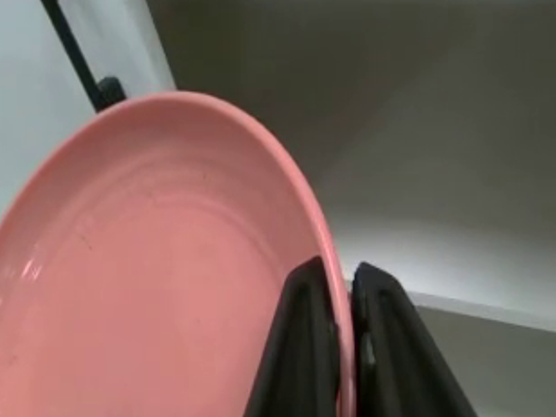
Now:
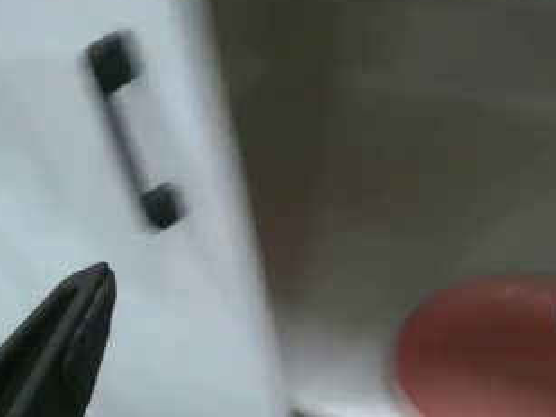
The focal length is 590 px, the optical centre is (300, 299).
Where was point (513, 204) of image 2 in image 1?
[394, 77]
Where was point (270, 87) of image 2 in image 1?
[170, 15]
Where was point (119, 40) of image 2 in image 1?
out of view
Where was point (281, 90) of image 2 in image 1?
[181, 16]
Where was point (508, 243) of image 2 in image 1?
[393, 108]
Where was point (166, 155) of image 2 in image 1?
[102, 46]
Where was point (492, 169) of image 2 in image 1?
[374, 53]
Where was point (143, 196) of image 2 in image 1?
[90, 82]
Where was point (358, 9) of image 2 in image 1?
out of view
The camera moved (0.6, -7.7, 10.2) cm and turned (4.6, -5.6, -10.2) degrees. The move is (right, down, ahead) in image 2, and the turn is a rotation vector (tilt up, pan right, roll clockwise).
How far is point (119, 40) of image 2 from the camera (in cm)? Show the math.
Same point in image 1: out of view, so can't triangulate
Estimated depth: about 25.6 cm
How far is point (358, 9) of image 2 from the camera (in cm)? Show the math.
Same point in image 1: out of view, so can't triangulate
Estimated depth: about 70.6 cm
